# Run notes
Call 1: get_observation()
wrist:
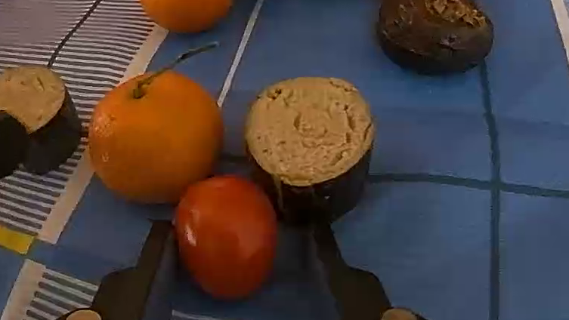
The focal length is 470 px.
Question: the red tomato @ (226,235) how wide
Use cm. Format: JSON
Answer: {"estimate_cm": 2.4}

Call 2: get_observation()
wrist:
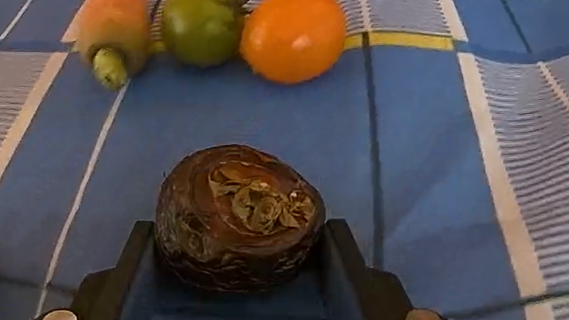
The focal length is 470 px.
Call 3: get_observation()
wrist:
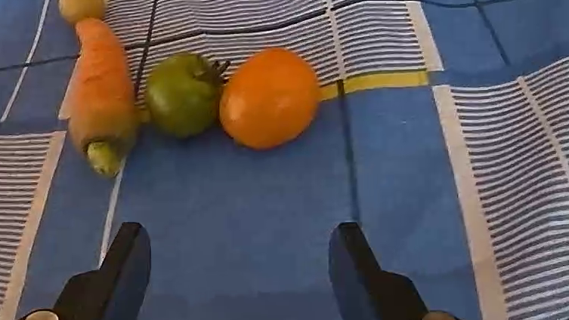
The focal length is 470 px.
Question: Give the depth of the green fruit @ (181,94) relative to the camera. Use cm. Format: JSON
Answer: {"estimate_cm": 17.2}

